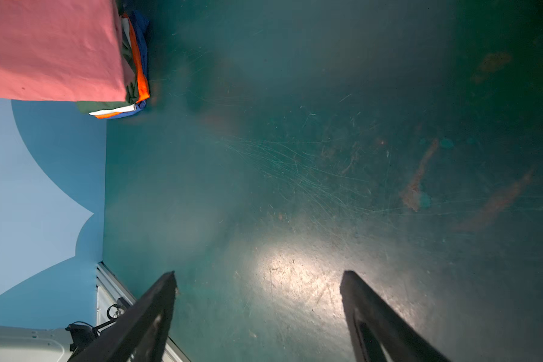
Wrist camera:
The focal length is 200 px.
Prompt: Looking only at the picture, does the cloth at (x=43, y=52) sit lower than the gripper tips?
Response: No

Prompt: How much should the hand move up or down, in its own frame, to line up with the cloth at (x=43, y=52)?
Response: 3.8 in up

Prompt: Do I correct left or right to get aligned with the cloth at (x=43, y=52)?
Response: Left

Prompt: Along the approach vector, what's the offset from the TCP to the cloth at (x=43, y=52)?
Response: ~8.8 in

